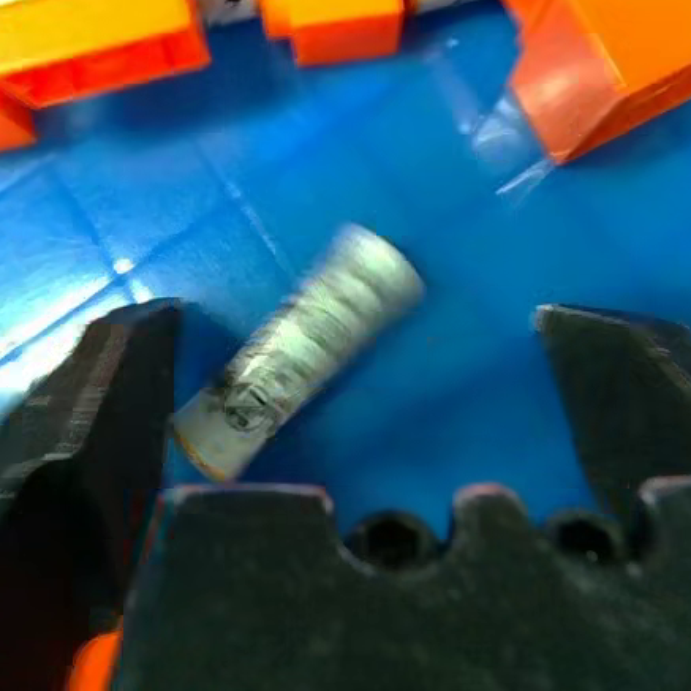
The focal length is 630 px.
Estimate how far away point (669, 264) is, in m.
0.108
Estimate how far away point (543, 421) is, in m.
0.107
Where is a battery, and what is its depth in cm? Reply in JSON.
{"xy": [366, 283], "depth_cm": 10.2}
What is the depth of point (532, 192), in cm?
11.1
